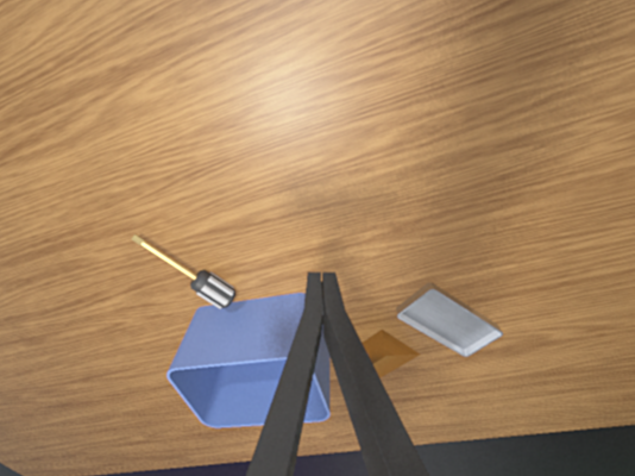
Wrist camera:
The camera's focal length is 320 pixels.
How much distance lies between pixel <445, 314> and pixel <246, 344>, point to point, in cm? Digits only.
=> 20.5
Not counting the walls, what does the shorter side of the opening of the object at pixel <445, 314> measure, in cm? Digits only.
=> 4.7
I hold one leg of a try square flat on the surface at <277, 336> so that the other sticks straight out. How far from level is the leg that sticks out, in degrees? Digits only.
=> 0
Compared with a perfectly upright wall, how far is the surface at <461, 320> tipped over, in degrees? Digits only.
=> 90
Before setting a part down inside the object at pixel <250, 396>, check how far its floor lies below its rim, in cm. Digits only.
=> 7.4
